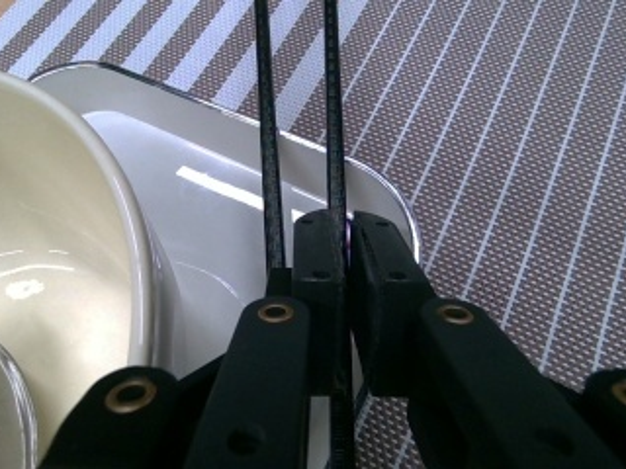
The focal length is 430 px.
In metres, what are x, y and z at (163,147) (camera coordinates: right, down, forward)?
(-0.054, -0.031, 0.153)

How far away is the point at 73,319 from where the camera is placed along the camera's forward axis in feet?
0.410

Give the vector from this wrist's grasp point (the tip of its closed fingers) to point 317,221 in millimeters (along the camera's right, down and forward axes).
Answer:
(-6, -10, -11)

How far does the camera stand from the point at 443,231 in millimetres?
136

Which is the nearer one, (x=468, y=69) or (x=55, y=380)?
(x=55, y=380)

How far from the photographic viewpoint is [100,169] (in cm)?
7.1

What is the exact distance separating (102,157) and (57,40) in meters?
0.151

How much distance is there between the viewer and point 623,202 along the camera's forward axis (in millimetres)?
136

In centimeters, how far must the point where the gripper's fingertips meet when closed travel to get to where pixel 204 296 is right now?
4.7

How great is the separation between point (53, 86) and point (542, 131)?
17.3 cm

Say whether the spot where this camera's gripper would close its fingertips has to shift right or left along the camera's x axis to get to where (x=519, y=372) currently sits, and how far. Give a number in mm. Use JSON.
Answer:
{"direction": "right", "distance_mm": 21}

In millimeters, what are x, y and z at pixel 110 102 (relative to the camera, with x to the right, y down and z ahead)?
(-75, -49, 156)

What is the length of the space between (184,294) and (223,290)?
13mm

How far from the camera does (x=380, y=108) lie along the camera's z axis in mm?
155

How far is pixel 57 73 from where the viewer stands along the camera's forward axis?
0.148 m

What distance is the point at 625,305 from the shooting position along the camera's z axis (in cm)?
12.4

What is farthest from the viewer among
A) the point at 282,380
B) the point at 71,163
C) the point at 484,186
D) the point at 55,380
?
the point at 484,186

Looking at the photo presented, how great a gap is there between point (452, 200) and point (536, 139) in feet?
0.125

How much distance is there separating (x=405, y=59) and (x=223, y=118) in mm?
75

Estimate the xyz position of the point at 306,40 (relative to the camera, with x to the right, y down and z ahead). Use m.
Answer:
(-0.003, -0.078, 0.171)

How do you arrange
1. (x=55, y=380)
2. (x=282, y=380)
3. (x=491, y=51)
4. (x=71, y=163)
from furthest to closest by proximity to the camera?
(x=491, y=51) > (x=55, y=380) > (x=71, y=163) > (x=282, y=380)

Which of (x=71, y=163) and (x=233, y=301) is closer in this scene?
(x=71, y=163)

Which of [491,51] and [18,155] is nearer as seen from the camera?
[18,155]

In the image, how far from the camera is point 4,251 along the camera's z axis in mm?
122

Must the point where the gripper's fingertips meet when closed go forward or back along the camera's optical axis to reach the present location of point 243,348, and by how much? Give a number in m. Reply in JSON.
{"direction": "back", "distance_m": 0.050}

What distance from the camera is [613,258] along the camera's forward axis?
0.424 ft
